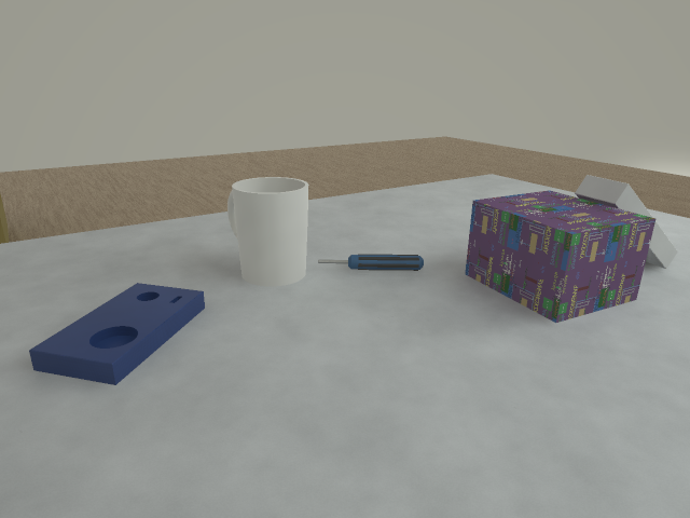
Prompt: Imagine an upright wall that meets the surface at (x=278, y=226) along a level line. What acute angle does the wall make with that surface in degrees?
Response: 2 degrees.

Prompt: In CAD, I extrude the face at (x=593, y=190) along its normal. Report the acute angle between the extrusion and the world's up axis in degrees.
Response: 53 degrees.

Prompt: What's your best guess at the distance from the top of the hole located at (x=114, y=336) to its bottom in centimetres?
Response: 0.8 cm.

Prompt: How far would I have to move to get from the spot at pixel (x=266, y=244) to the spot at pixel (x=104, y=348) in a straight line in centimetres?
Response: 16.0 cm.

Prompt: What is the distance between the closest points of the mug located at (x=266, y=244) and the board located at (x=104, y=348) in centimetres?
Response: 5.9 cm.

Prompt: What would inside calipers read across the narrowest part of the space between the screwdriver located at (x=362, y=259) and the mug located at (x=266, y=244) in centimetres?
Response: 1.3 cm.

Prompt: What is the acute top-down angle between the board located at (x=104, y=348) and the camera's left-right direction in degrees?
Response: 76 degrees.

